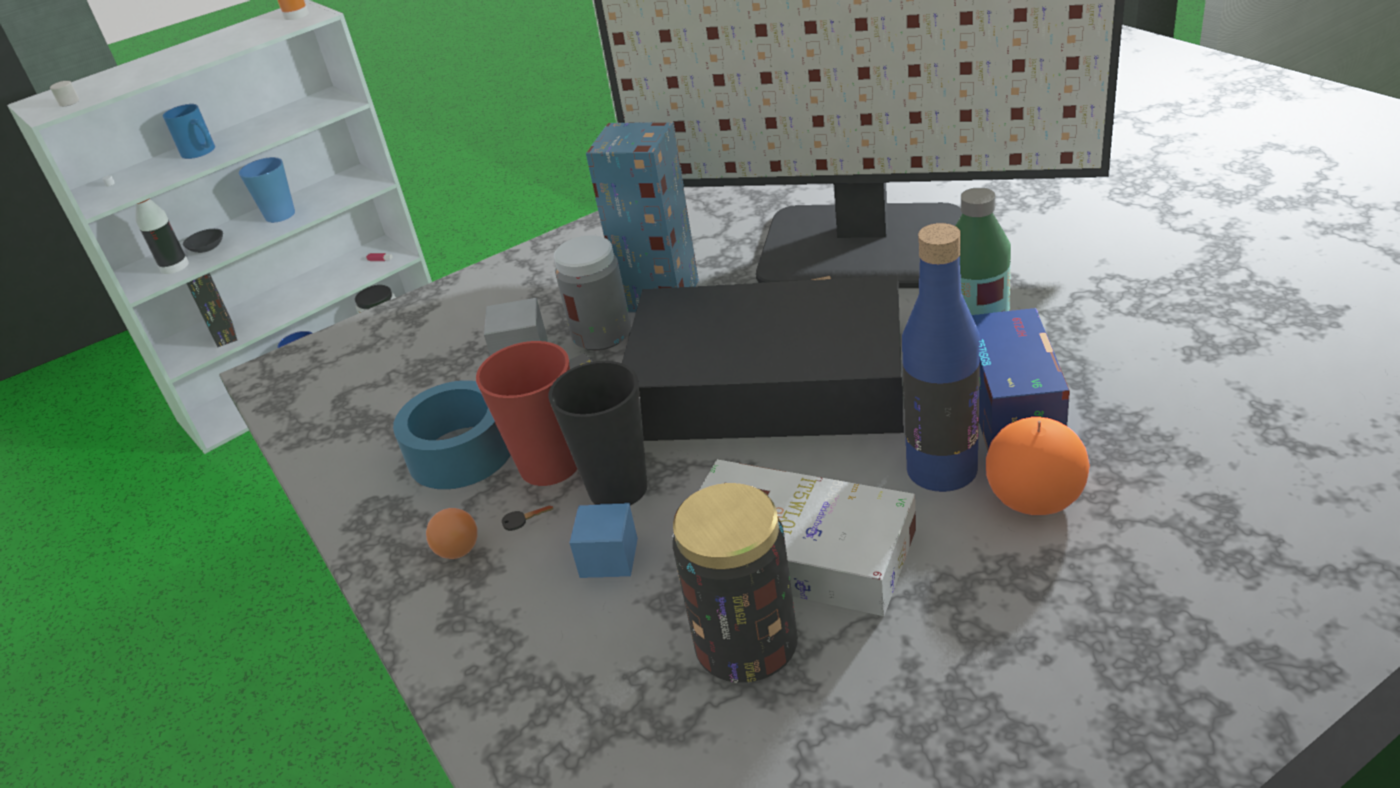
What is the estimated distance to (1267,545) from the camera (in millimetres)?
860

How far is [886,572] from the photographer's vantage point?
0.842 meters

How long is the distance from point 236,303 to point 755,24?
1637mm

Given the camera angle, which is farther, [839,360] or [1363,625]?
[839,360]

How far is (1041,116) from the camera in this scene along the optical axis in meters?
1.136

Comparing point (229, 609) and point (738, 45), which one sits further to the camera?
point (229, 609)

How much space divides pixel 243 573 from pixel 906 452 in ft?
4.784

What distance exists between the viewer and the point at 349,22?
4.429m

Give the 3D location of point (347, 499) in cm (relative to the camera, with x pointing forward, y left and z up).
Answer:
(105.3, 32.6, -9.8)

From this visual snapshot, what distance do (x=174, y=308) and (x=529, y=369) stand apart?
1.587m

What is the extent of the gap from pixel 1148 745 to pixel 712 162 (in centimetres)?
75.1

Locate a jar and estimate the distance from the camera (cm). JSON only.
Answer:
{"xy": [592, 292], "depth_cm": 113.9}

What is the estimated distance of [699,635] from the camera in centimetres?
80.8

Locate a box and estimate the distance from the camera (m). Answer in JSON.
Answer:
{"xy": [769, 359], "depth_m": 1.026}

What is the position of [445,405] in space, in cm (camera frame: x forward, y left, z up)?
(109.5, 24.5, -1.1)

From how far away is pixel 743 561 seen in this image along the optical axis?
750 mm

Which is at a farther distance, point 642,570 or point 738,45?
point 738,45

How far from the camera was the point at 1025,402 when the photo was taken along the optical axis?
931 millimetres

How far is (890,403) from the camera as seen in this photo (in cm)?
99.9
